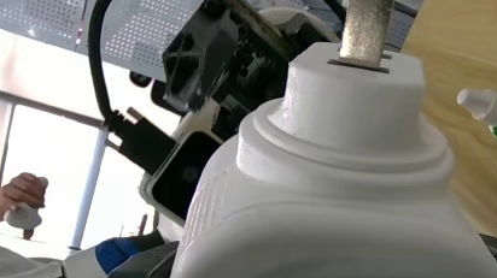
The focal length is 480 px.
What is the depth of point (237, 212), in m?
0.070
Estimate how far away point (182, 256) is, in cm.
7.3
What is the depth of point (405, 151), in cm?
7.4
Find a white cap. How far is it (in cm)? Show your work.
Position in the image: (489, 106)
Edge pixels: (483, 121), (485, 90)
Size in pixels = sqrt((485 - 483)^2 + (121 - 90)^2) = 31 px
Real size: about 2.6 cm
Distance = focal length * real size / size in pixels = 480 * 2.6 / 31 = 40.3 cm
